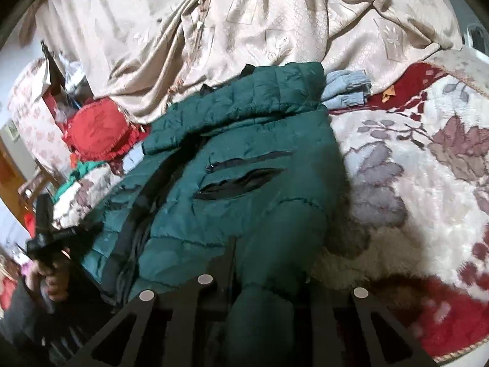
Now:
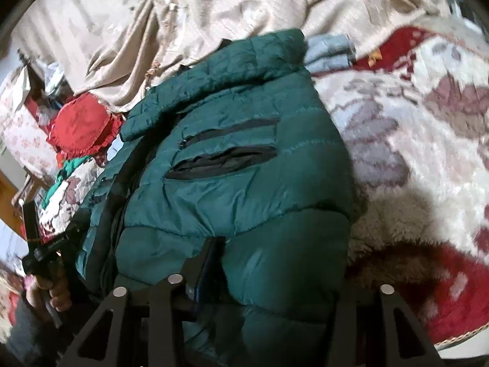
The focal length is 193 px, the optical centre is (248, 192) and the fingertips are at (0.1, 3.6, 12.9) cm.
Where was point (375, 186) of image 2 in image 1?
[377, 227]
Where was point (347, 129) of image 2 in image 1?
[359, 173]
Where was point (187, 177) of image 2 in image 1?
[213, 197]
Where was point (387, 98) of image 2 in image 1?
[397, 142]
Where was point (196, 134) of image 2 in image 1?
[223, 161]
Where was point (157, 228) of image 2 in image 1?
[184, 240]
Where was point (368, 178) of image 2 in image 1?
[372, 220]
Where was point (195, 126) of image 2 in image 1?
[221, 153]
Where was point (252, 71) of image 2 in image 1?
[276, 105]
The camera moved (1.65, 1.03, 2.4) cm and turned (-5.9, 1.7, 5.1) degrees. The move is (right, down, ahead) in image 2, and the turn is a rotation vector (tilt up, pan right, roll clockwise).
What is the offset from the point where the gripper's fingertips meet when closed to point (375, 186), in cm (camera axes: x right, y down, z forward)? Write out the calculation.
Same point in image 1: (377, 227)
Lens distortion: too large to triangulate
Depth by eye: about 11.5 cm
Right of the camera: about 9.0 cm
Down from the camera: about -0.4 cm
From the fingertips = (right, down, depth) - fingertips = (9.0, -0.4, 11.5) - (0.1, 3.6, 12.9) = (8.9, -4.0, -1.4) cm
If I closed now, would that point be between the fingertips? no
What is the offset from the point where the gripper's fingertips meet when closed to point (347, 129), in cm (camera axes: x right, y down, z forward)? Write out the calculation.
Same point in image 1: (359, 173)
Lens distortion: too large to triangulate
Depth by eye: about 15.7 cm
Right of the camera: about 9.4 cm
Down from the camera: about -6.0 cm
From the fingertips = (right, down, depth) - fingertips = (9.4, -6.0, 15.7) - (0.1, 3.6, 12.9) = (9.3, -9.6, 2.8) cm
If I closed now, would that point be between the fingertips? no
